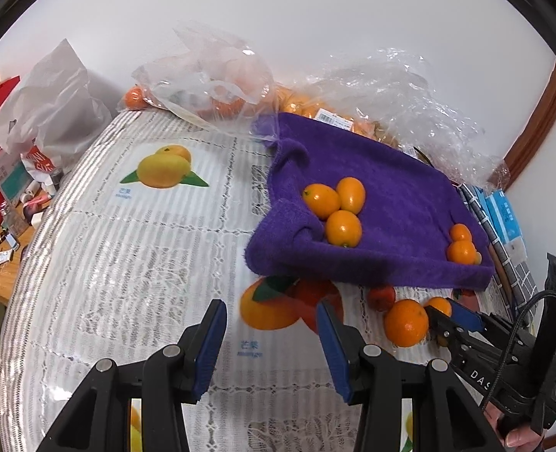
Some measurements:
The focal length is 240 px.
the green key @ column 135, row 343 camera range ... not in the image
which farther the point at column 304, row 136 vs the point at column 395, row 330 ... the point at column 304, row 136
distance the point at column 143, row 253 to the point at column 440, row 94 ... 60 cm
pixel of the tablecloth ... column 141, row 255
